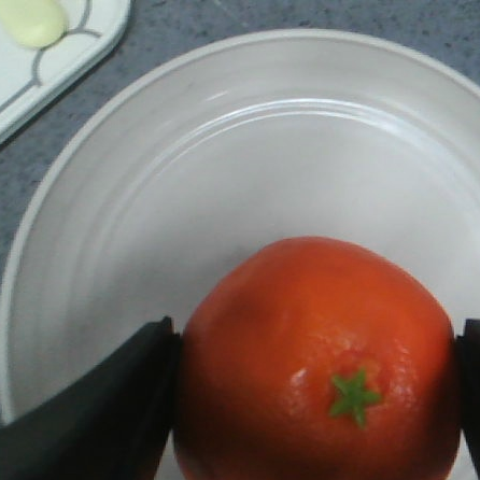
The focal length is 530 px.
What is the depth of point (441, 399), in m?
0.103
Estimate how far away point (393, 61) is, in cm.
20.0
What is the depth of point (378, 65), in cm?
20.1
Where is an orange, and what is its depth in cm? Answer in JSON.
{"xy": [319, 395], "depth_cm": 9.2}
